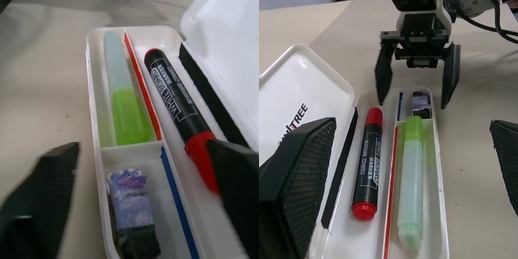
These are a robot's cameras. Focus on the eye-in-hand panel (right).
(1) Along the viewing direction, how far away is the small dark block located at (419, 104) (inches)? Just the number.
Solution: 10.8
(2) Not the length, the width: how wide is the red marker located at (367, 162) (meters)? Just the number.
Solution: 0.017
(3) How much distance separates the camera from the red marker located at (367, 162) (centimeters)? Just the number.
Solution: 21.3
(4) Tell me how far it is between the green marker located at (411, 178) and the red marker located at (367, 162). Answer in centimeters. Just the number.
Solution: 4.2
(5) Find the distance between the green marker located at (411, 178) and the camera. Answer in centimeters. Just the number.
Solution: 19.4
